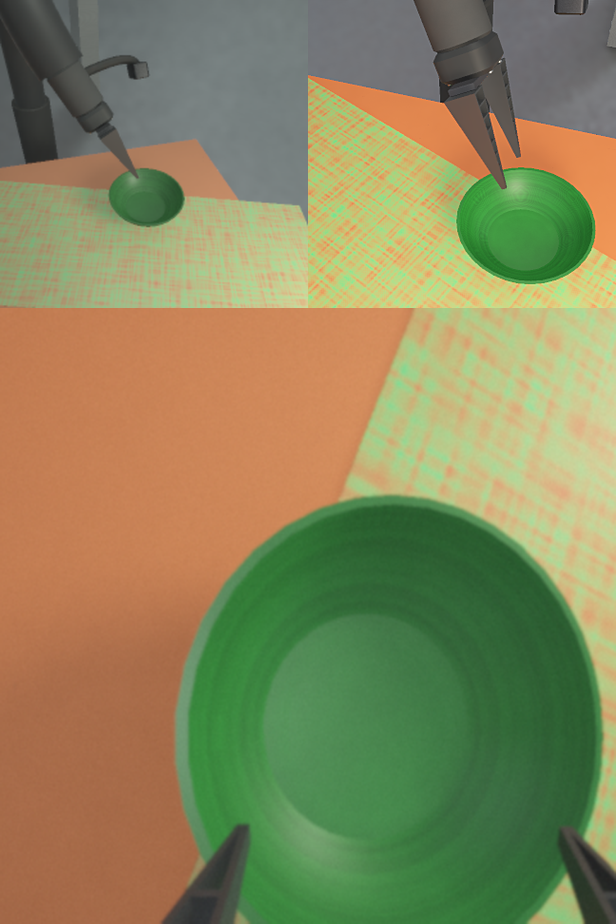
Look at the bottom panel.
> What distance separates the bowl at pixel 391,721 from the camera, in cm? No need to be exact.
22 centimetres
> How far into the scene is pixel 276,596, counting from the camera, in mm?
203 millimetres
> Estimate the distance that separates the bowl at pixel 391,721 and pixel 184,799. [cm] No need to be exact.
8 centimetres
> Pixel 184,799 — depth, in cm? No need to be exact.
17 centimetres
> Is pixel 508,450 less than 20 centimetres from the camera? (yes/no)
No
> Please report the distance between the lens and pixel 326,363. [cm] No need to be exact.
24 centimetres
